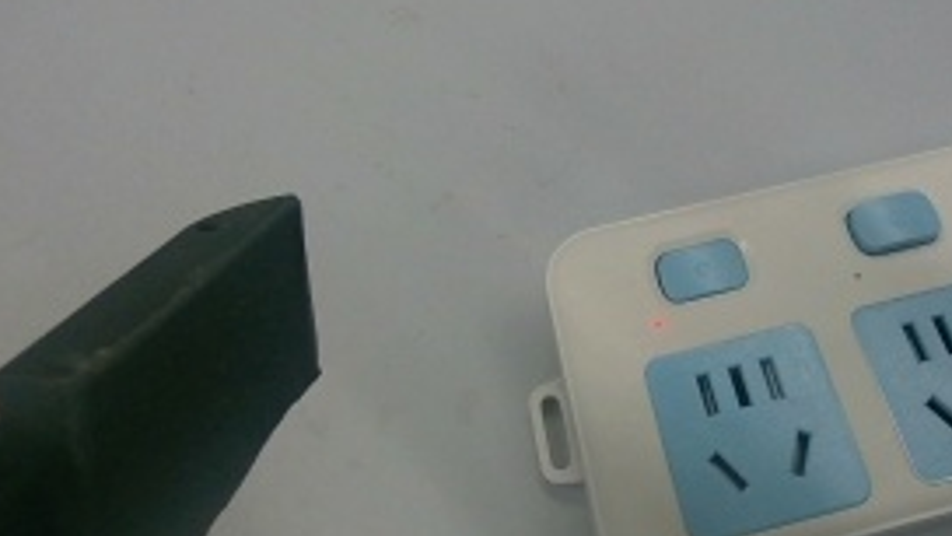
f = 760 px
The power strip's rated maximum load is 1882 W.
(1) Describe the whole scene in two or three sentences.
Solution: A white power strip with light blue sockets and buttons lies on a plain grey surface, partly cut off at the right edge. A small red light glows below one of its buttons. A dark, blocky object, probably part of the gripper, reaches in from the lower left.
(2) What's the blue switch at 701,271's width?
Solution: 1.2 centimeters.
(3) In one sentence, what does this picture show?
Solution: The picture shows part of a white and blue power strip on a grey surface, with a dark gripper-like piece coming in from the left.
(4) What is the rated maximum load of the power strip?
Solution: The power strip's rated maximum load is 1882 W.
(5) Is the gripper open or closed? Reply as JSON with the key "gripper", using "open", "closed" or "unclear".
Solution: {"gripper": "unclear"}
